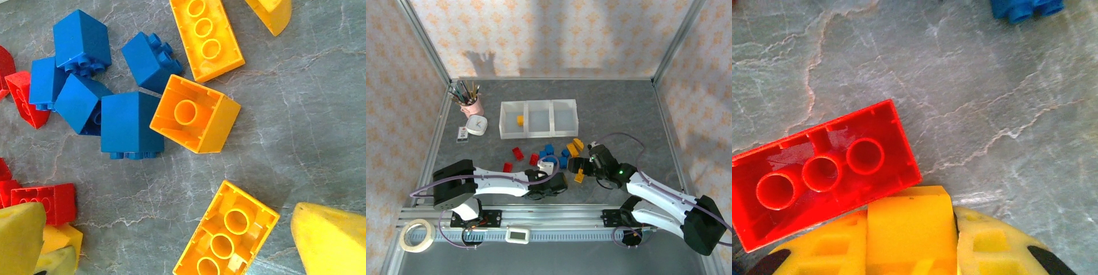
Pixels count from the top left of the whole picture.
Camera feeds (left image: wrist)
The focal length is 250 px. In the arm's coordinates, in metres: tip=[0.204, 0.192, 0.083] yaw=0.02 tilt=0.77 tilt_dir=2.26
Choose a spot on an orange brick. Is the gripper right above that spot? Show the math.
Orange brick: pixel (225, 237)
Spot straight below the gripper: (213, 196)
Gap right in the image ≈ 0.004 m
Gap up in the image ≈ -0.024 m
Image right, in the arm's axes = (cos(yaw), sin(yaw)) = (cos(0.02), sin(0.02)) = (1.000, 0.020)
Image up, in the arm's axes = (-sin(yaw), cos(yaw)) = (-0.020, 1.000)
Move = gap right × image right + gap up × image up = 0.004 × (1.000, 0.020) + (-0.024) × (-0.020, 1.000) = (0.004, -0.024) m
New position = tip + move = (0.204, 0.192) + (0.004, -0.024) = (0.208, 0.168) m
Distance to move = √(0.004² + (-0.024)²) = 0.024 m
Lined up (within 0.02 m)? 0.024 ≥ 0.02, so no
